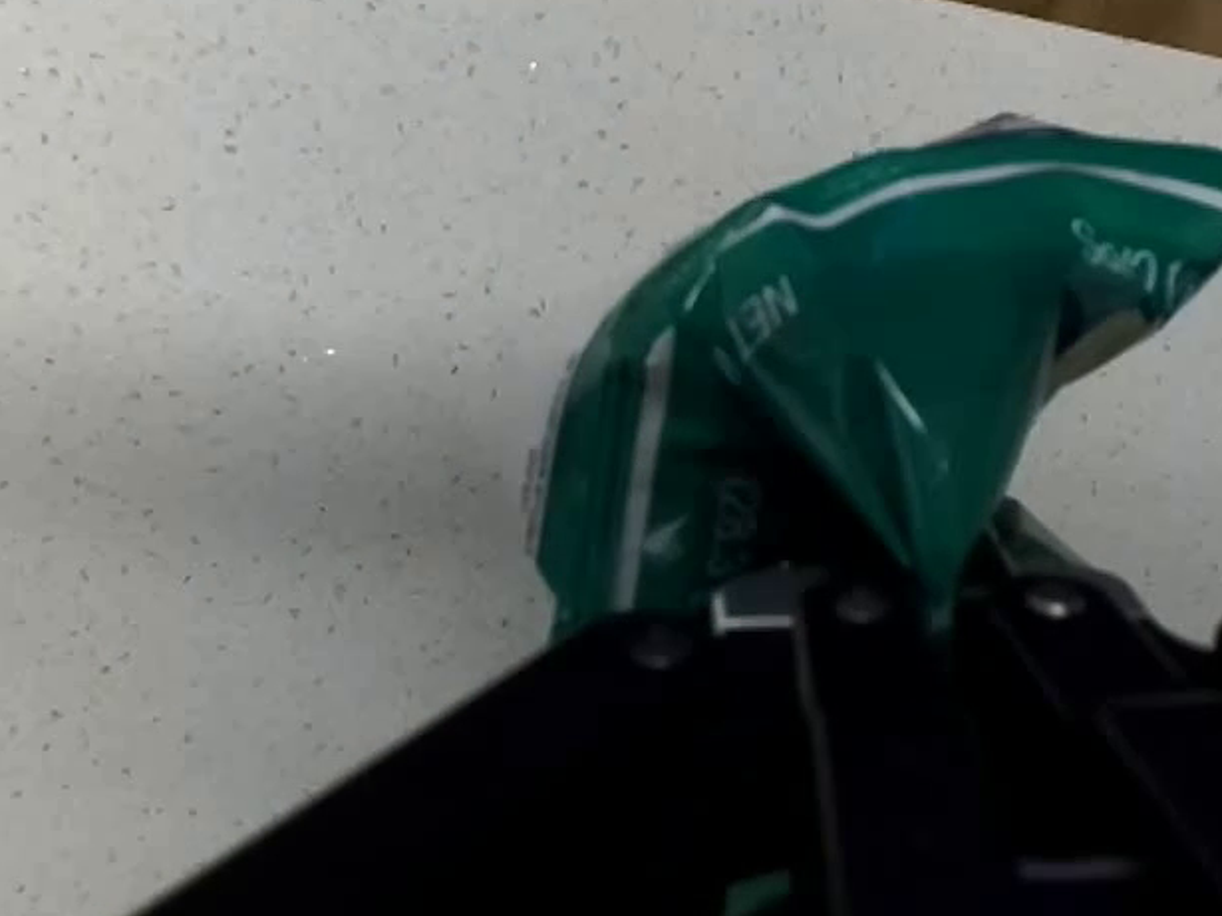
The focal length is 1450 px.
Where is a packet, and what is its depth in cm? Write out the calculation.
Location: (899, 305)
Opposite edges: (712, 225), (1010, 475)
Span in pixels = √((1010 − 712)² + (475 − 225)²) = 389 px
Real span ≈ 4.0 cm
Depth = focal length × real span / span in pixels = 1450 × 4.0 / 389 = 14.9 cm
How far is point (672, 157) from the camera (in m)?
0.434
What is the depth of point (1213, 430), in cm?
50.1
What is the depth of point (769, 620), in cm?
12.6
